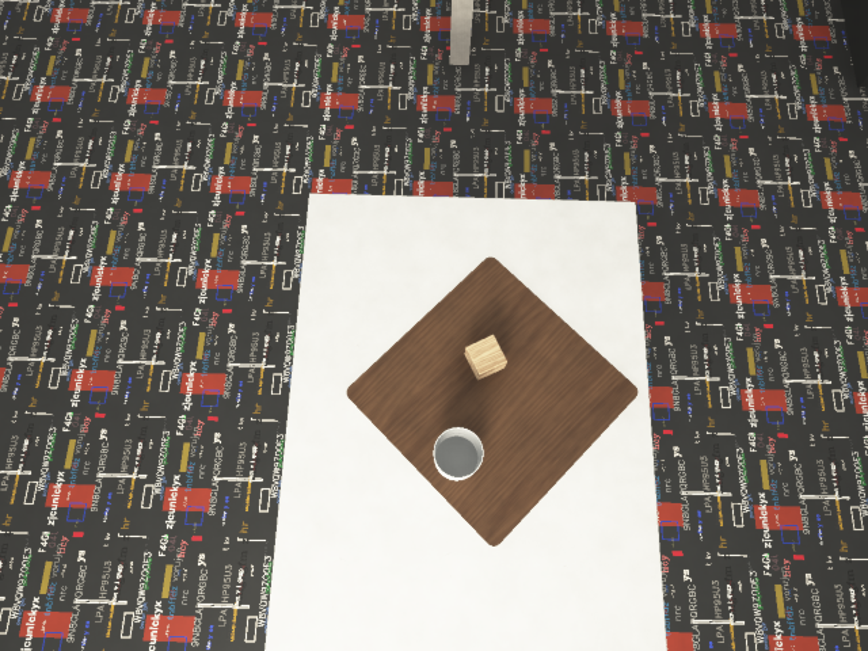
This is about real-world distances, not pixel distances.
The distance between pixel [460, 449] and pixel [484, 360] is 152 mm.
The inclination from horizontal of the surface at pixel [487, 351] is 0°.
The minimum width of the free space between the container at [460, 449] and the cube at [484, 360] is 97 mm.
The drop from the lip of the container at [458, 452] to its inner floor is 89 mm.
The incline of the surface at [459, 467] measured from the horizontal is 0°.
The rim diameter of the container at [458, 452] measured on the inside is 72 mm.
